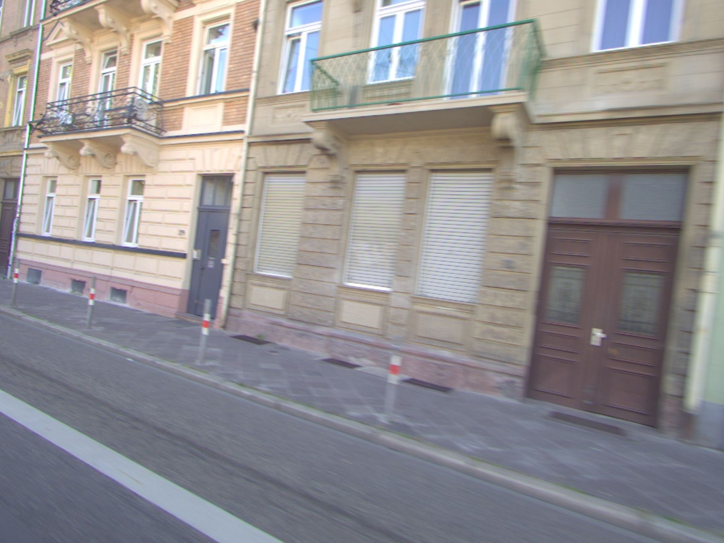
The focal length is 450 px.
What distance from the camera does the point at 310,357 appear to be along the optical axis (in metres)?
7.89

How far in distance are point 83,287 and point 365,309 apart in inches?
364

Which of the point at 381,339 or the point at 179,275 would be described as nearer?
the point at 381,339

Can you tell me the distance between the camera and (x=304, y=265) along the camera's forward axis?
8757 mm

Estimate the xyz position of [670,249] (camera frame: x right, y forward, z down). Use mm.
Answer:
(4158, 6232, -288)

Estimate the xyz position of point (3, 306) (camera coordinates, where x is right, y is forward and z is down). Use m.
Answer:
(-7.54, 9.06, 0.70)

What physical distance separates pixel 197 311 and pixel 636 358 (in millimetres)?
8709

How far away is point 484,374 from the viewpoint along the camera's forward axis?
22.5 ft

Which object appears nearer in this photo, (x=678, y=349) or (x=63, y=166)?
(x=678, y=349)

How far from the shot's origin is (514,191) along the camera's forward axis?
693cm

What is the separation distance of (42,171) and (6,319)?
7.94 m

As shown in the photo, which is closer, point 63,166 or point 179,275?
point 179,275

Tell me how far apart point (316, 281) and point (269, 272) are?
4.59 feet

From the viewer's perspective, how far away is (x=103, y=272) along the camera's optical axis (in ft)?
39.5

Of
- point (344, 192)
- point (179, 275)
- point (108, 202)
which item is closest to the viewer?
point (344, 192)

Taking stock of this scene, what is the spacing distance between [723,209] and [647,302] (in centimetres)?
139

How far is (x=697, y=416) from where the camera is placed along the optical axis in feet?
18.2

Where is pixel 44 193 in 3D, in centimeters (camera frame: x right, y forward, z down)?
(-1038, 1419, -244)

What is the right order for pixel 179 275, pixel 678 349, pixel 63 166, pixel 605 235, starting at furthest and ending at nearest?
pixel 63 166 → pixel 179 275 → pixel 605 235 → pixel 678 349

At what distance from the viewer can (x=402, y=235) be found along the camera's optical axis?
25.6ft

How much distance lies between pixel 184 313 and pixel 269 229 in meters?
3.04

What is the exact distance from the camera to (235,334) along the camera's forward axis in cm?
915

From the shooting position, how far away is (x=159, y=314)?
10600 millimetres
